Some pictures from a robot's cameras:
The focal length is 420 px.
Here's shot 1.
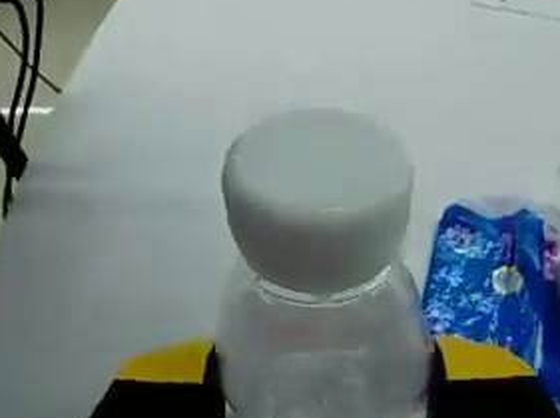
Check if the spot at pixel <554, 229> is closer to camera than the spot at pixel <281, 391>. No.
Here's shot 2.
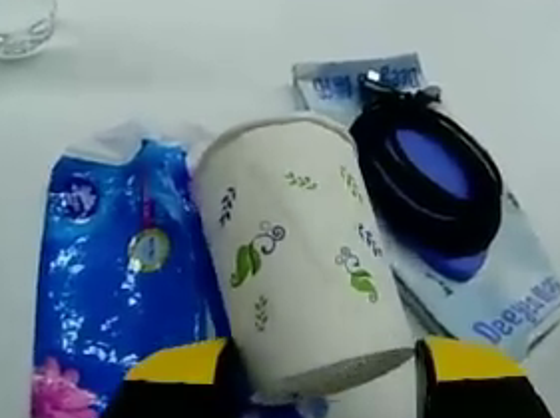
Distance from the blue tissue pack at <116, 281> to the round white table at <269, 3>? About 10.8 inches.
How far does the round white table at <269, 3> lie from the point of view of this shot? About 13.0 inches.
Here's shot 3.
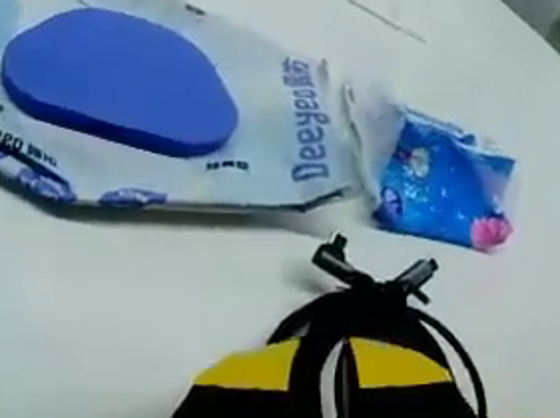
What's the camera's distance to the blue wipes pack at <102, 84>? About 6.5 inches.
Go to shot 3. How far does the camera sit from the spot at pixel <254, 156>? About 7.6 inches.
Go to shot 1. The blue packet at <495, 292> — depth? About 8.9 inches.
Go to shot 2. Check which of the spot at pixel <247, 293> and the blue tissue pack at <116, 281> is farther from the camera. The blue tissue pack at <116, 281>.
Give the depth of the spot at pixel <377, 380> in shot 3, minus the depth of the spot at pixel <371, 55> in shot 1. -11.2 inches.
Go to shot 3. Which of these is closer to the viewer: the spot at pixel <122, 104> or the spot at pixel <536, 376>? The spot at pixel <122, 104>.
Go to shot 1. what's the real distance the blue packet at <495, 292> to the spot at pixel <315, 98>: About 8.1 inches.
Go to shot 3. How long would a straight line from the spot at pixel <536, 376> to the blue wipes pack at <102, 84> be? About 12.1 inches.
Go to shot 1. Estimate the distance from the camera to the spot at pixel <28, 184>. About 11.3 inches.
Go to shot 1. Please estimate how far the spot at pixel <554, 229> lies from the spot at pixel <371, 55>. About 9.2 inches.
